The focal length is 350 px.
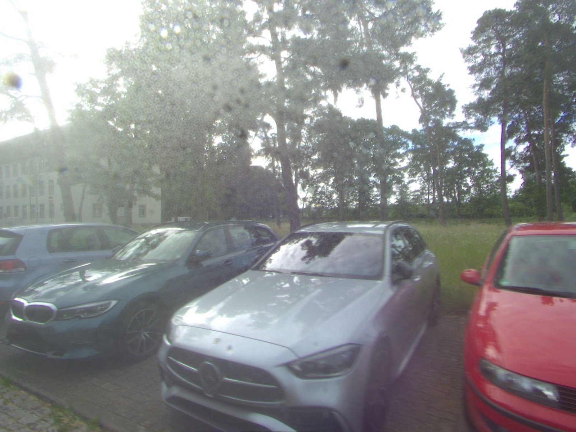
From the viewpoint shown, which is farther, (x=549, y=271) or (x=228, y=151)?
(x=228, y=151)

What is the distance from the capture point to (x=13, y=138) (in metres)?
22.3

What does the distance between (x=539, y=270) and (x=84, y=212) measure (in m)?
60.5

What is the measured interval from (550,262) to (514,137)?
49.8 m

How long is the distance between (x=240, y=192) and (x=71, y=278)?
20.5 ft

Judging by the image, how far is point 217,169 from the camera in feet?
77.2

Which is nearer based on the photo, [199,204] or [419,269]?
[419,269]

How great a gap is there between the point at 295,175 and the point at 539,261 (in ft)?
34.7

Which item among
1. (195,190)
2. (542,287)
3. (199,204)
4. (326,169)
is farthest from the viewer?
(326,169)

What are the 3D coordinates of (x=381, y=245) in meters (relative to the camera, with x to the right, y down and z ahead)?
(0.94, 0.29, 3.57)

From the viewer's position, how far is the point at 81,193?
5346 cm

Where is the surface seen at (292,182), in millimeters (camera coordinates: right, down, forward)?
(133, -1116, 12404)

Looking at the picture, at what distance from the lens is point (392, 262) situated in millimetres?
3432

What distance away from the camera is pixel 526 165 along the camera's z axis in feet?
155

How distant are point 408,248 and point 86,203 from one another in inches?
2350

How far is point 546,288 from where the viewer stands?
372cm

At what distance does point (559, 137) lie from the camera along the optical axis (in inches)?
1467

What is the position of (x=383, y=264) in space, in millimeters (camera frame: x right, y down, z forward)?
(888, 432, 3302)

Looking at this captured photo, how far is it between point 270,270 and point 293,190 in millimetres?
8493

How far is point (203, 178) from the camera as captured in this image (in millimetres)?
24880

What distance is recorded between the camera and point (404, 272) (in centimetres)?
309

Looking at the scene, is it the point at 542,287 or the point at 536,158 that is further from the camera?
the point at 536,158

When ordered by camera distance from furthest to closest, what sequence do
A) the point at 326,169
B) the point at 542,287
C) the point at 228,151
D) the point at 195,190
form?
the point at 326,169, the point at 195,190, the point at 228,151, the point at 542,287
